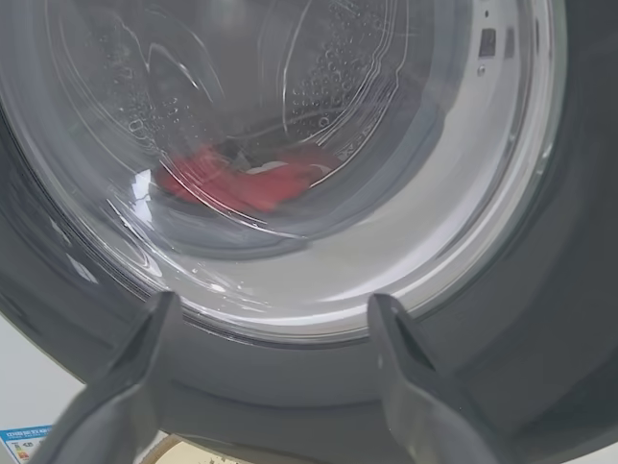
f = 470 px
What's the camera's distance to the surface at (9, 387)? I need it in inches. Roughly is fine. -> 15
I'd like the distance from the camera to the surface at (9, 388). I need it in inches. Roughly is fine. -> 15
I want to know how far the surface at (0, 358) is from the camera. I need it in inches. Roughly is fine. -> 15
Report the depth value at the surface at (59, 399). I need it in inches. Roughly is fine. -> 16
How far into the scene is the surface at (42, 413), counting from the camera? I need it in inches. Roughly is fine. -> 16
